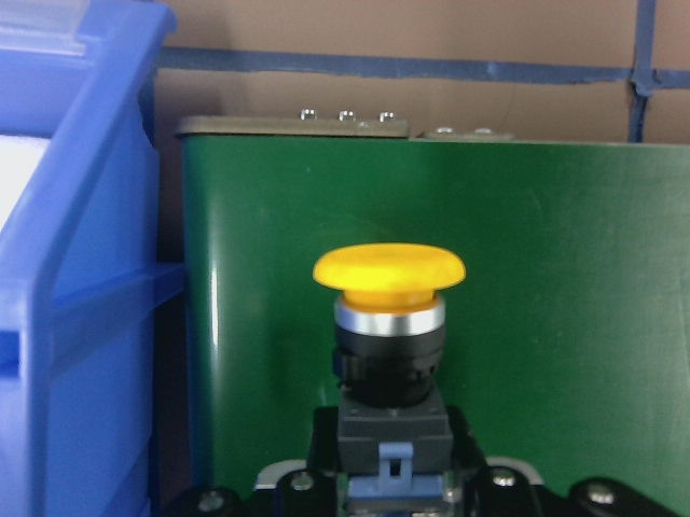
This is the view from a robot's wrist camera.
The estimated length of the yellow button is 4 cm.
The yellow button lies at roughly 12 cm from the camera.
